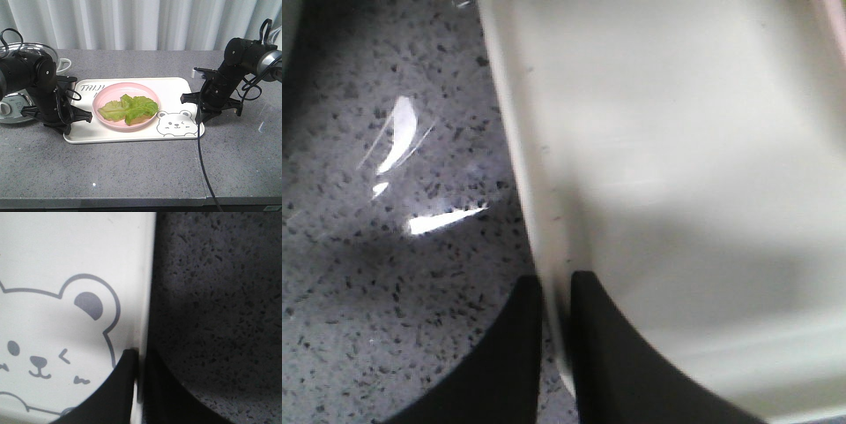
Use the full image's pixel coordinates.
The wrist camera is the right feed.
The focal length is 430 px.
[request] i need the depth for the tray at (678, 176)
Answer in a sentence.
[reply] It's 116 millimeters away.
[request] Find the depth of pixel (702, 347). Tell me briefly.
[reply] 125 millimeters or so.
[request] I'm wondering how far the tray at (678, 176) is from pixel (308, 339). Tell me briefly.
[reply] Best guess: 115 millimeters.
[request] Which has the lower depth value, pixel (721, 70) or pixel (382, 402)? Tell me briefly.
[reply] Closer: pixel (721, 70)
[request] Looking at this photo, what's the depth of pixel (787, 236)? Answer in a sentence.
[reply] It's roughly 118 millimeters from the lens.
[request] I'm checking: pixel (703, 306) further than 70 millimeters from the camera? (Y/N)
[reply] Y
[request] How much distance separates the camera from pixel (577, 186)? Tell me briefly.
[reply] Looks like 117 millimeters.
